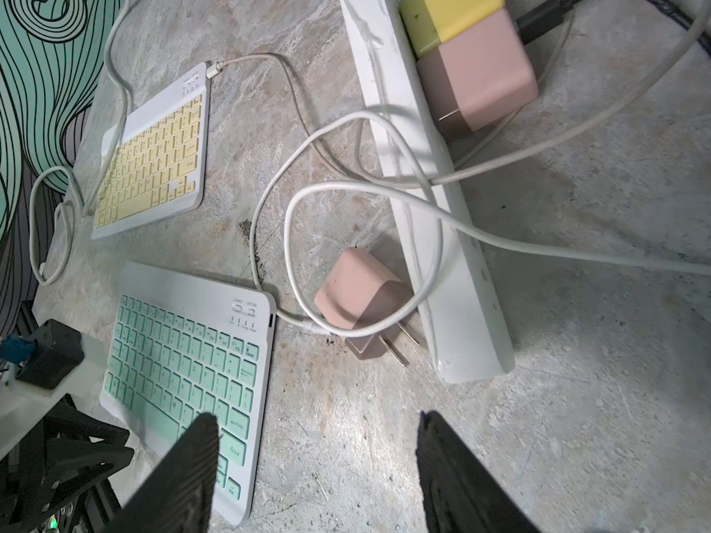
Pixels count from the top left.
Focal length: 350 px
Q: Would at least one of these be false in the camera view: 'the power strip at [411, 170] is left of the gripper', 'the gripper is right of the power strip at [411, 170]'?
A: Yes
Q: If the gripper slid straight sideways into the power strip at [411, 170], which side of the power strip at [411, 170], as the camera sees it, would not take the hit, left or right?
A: Right
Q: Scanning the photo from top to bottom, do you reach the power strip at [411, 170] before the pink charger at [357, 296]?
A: Yes
